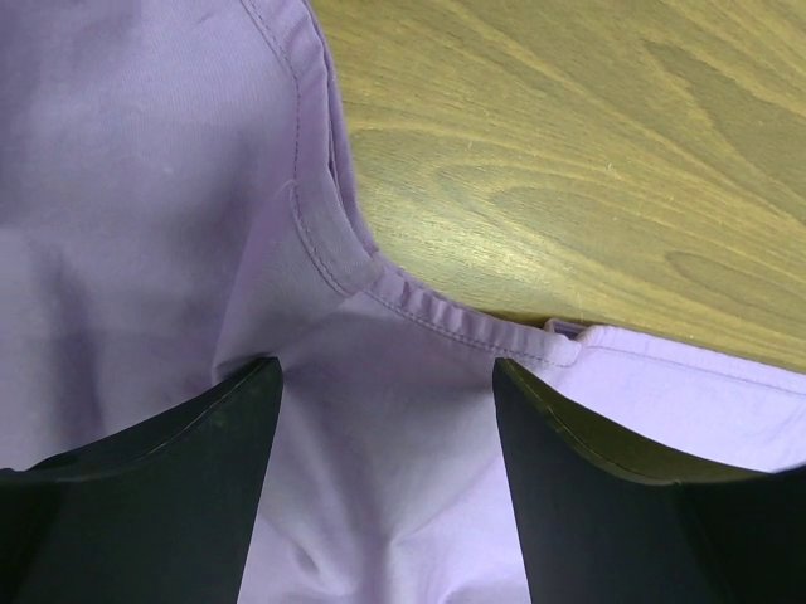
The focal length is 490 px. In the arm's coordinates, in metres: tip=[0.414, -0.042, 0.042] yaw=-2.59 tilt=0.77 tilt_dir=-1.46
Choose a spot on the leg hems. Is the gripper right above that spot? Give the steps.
Leg hems: pixel (314, 146)
Going straight down, the gripper lands at: (364, 352)
Offset right in the picture ≈ -0.015 m
Offset up in the picture ≈ 0.067 m
Picture right, in the arm's axes = (cos(yaw), sin(yaw)) = (cos(-2.59), sin(-2.59)) = (-0.852, -0.524)
Picture up, in the arm's axes = (-sin(yaw), cos(yaw)) = (0.524, -0.852)
Move = offset right * picture right + offset up * picture up = -0.015 * (-0.852, -0.524) + 0.067 * (0.524, -0.852) = (0.048, -0.049) m
New position = tip + move = (0.414, -0.042) + (0.048, -0.049) = (0.462, -0.091) m
Length of the move = sqrt(0.048^2 + (-0.049)^2) = 0.069 m
Lined up (within 0.02 m)? 0.069 >= 0.02, so no
